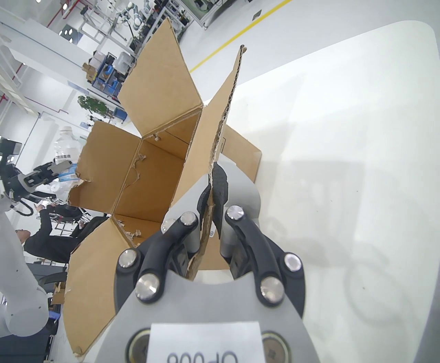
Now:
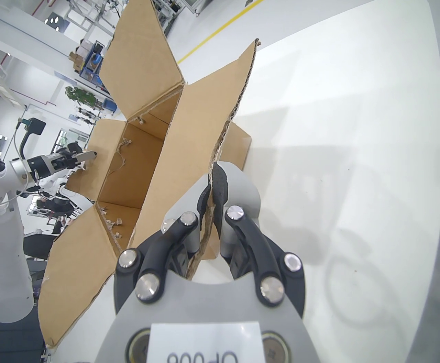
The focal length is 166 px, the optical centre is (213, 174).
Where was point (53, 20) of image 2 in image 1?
[67, 32]
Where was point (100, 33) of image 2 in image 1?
[112, 45]
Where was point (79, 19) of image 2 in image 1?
[93, 32]
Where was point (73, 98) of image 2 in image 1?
[85, 106]
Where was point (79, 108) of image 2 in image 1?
[91, 116]
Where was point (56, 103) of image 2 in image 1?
[68, 111]
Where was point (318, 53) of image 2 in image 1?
[325, 73]
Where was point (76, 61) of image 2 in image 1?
[89, 71]
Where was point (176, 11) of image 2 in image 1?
[185, 24]
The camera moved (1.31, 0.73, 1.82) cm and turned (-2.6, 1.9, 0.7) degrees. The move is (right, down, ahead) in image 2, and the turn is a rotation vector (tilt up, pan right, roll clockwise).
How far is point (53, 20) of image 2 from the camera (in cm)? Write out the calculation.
Same point in image 1: (67, 32)
Lens distortion: too large to triangulate
Depth ≈ 398.1 cm
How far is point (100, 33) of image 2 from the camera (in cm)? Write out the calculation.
Same point in image 1: (112, 45)
Lens distortion: too large to triangulate
Depth ≈ 421.3 cm
